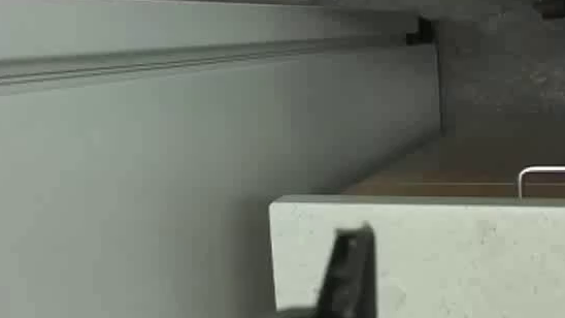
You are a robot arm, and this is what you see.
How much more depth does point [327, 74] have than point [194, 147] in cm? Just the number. 24.5
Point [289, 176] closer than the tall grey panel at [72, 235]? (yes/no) no
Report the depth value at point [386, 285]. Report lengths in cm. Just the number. 55.3
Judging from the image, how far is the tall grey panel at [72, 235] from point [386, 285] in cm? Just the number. 21.4
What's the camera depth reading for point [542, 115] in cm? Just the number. 124.8
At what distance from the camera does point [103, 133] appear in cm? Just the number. 52.9
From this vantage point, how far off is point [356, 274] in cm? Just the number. 13.7
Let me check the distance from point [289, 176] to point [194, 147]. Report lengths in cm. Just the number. 16.2
